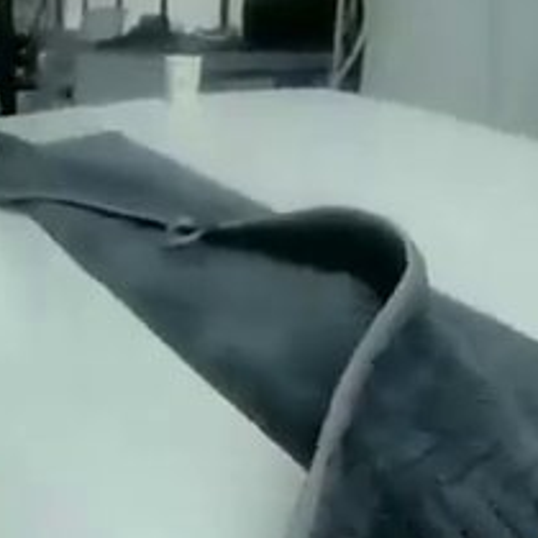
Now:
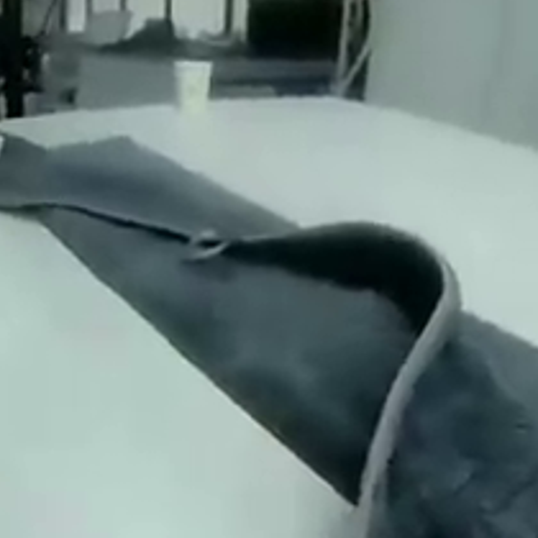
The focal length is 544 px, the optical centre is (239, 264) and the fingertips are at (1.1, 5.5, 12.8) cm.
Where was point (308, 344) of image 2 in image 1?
[281, 327]
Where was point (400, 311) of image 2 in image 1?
[374, 293]
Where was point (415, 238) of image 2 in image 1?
[384, 220]
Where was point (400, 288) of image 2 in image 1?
[373, 270]
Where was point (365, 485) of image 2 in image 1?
[318, 454]
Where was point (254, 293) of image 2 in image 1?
[230, 278]
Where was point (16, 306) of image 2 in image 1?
[4, 295]
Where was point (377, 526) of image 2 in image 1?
[329, 494]
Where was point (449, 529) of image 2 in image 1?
[403, 499]
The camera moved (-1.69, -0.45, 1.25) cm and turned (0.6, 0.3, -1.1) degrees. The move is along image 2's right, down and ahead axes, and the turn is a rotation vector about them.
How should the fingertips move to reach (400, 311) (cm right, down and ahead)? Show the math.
Match in image 1: (374, 293)
Lens distortion: too large to triangulate
Depth by eye ≈ 29.6 cm
Right of the camera ≈ 9.1 cm
Down from the camera ≈ 2.6 cm
From the fingertips = (right, down, depth) - fingertips = (9.1, 2.6, 29.6) - (1.1, 5.5, 12.8) = (8.0, -2.9, 16.8) cm
Is that point where the fingertips would close? no
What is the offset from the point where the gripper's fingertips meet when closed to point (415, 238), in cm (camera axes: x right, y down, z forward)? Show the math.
Match in image 1: (384, 220)
Lens distortion: too large to triangulate
Depth by eye ≈ 28.6 cm
Right of the camera ≈ 9.7 cm
Down from the camera ≈ -1.4 cm
From the fingertips = (right, down, depth) - fingertips = (9.7, -1.4, 28.6) - (1.1, 5.5, 12.8) = (8.6, -6.9, 15.8) cm
Is that point where the fingertips would close? no
